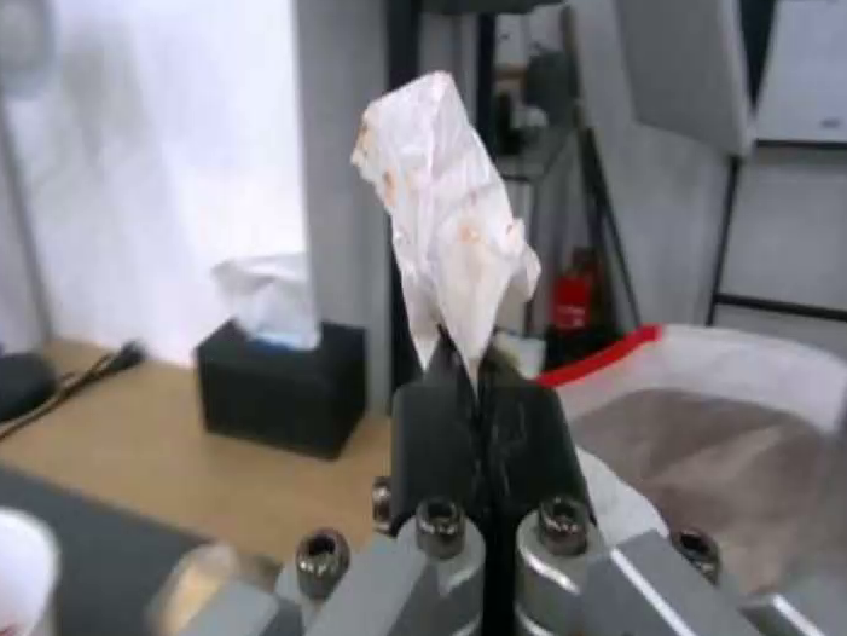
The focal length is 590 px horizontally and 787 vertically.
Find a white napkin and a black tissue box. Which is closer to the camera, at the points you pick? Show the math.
White napkin: at (460, 247), depth ~ 12.5 cm
Black tissue box: at (300, 402), depth ~ 74.5 cm
Compare the depths: 12.5 < 74.5
Closer to the camera: white napkin
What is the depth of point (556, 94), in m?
2.487
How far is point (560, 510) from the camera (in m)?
0.094
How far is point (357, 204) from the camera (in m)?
0.926
